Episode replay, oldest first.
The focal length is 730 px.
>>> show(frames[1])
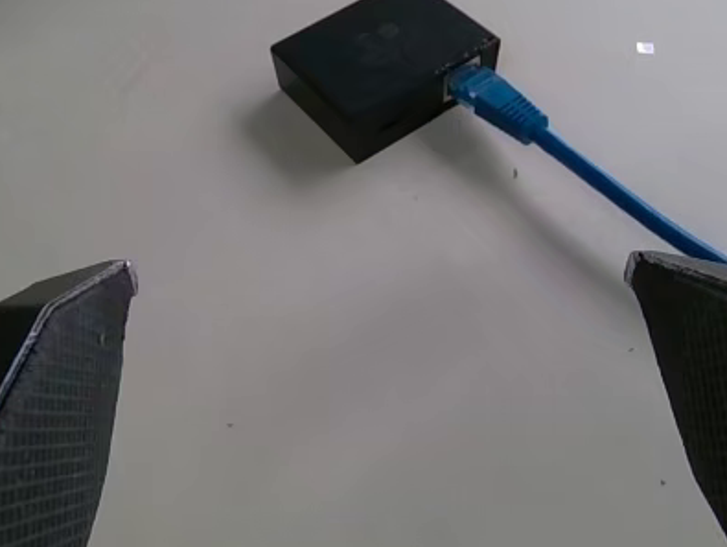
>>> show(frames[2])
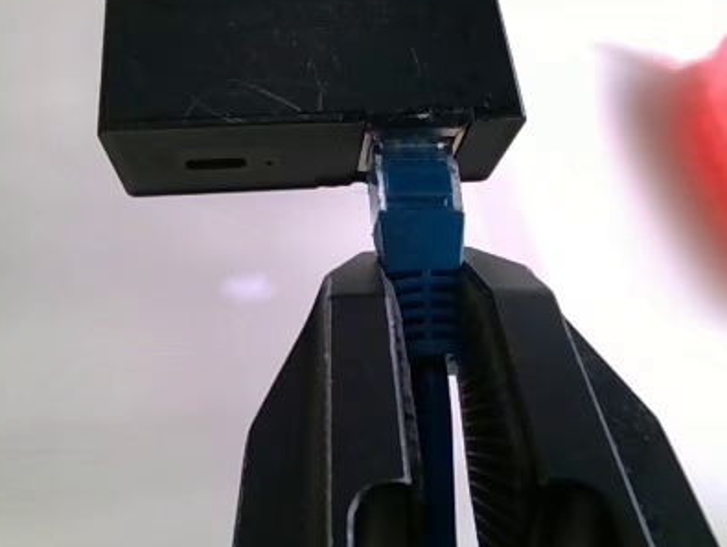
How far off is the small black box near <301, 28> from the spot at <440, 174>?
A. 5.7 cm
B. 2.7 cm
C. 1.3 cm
B. 2.7 cm
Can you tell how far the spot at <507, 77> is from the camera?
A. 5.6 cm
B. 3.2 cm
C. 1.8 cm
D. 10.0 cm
D. 10.0 cm
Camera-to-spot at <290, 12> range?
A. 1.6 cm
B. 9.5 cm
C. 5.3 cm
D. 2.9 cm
B. 9.5 cm
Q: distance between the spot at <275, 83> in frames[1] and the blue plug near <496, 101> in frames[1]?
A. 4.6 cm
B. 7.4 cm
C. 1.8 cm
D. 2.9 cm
B. 7.4 cm
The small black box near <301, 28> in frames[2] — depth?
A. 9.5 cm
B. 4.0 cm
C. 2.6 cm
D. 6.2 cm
A. 9.5 cm
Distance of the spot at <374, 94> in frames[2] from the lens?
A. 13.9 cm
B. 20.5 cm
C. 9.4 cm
C. 9.4 cm
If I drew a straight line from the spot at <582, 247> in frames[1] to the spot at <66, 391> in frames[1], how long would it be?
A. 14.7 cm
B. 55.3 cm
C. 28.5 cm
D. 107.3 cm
A. 14.7 cm
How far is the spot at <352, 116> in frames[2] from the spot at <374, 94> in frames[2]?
0.4 cm
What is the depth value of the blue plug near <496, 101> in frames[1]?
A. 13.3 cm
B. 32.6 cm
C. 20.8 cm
C. 20.8 cm
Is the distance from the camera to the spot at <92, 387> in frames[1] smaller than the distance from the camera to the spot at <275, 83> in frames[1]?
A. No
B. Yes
B. Yes
